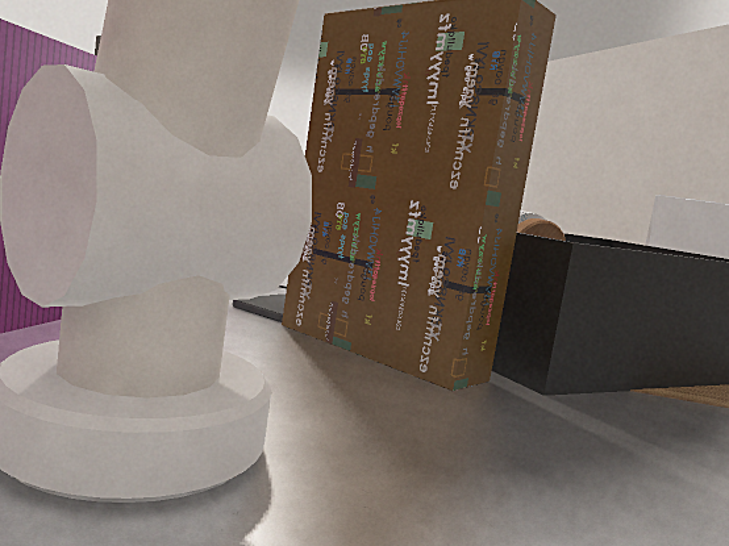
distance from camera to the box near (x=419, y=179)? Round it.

19 inches

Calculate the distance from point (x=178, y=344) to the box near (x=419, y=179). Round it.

10 inches

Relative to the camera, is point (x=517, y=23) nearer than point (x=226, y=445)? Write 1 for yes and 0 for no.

0

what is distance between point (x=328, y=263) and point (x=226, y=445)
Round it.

11 inches

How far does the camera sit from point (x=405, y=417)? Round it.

15 inches

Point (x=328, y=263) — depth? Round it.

21 inches

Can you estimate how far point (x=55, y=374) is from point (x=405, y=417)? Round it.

8 inches

